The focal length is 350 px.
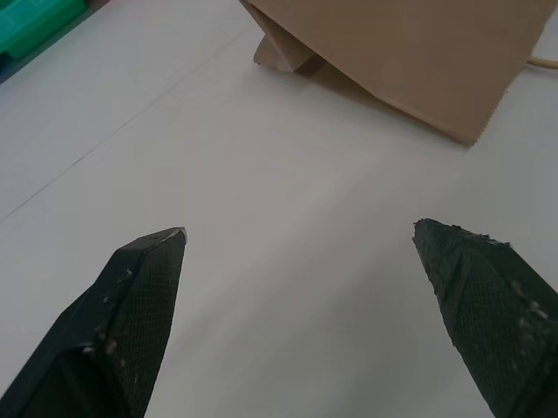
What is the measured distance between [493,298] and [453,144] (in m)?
0.142

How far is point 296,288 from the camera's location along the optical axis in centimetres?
16.8

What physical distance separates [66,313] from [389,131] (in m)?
0.184

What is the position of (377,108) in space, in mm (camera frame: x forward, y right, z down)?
(206, 59, -62)

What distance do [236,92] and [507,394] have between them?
0.232 m

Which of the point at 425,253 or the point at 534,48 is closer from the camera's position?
the point at 425,253

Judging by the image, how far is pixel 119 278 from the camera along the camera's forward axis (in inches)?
2.60

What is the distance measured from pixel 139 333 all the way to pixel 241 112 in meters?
0.195

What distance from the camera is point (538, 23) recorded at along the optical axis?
199 mm

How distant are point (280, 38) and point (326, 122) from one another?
5.5 centimetres

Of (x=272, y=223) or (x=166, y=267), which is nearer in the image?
(x=166, y=267)

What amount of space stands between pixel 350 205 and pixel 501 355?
0.124 m

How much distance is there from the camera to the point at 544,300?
60 millimetres

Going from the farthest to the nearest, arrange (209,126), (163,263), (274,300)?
(209,126), (274,300), (163,263)

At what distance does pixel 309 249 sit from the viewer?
0.586 ft

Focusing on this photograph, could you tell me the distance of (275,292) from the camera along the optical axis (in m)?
0.169

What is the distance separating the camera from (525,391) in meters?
0.061

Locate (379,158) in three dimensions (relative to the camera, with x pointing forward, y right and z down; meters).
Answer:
(0.193, 0.056, -0.029)

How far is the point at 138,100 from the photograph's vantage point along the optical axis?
0.272 m

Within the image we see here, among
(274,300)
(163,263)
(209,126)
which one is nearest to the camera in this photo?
(163,263)

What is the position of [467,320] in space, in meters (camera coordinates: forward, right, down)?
(0.077, 0.042, 0.025)

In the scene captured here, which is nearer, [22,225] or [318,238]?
[318,238]

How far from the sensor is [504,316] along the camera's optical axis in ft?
0.213
